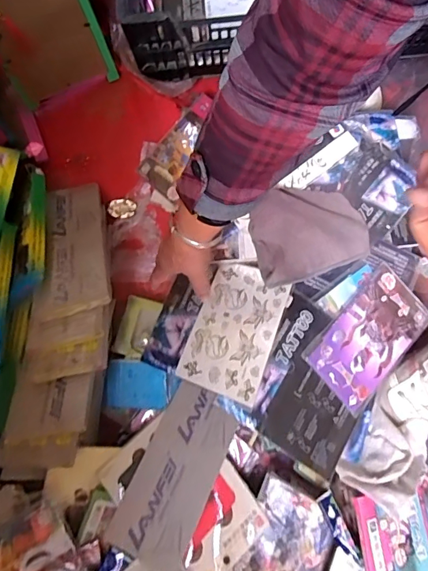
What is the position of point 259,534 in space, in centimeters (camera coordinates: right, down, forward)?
(6.1, 27.1, 60.2)

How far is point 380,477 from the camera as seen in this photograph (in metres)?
0.578

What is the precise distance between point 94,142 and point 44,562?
527mm

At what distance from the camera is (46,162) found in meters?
0.669

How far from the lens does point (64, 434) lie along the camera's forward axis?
56.6cm

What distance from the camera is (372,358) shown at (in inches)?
23.04

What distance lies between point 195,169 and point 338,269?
11.37 inches

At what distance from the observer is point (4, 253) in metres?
0.570

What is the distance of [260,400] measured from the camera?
569 millimetres

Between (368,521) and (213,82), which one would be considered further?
(213,82)

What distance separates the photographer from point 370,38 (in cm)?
20.9

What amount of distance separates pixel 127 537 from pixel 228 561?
12.3cm

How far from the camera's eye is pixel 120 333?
2.127ft

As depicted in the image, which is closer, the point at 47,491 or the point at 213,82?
the point at 47,491

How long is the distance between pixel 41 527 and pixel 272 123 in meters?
0.512

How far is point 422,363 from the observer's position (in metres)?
0.568

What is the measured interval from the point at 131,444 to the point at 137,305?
0.548ft

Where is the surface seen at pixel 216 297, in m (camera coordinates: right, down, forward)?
(0.007, 0.003, 0.609)

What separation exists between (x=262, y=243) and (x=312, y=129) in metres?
0.288

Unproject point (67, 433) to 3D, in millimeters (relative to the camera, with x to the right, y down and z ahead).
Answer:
(-161, 148, 566)
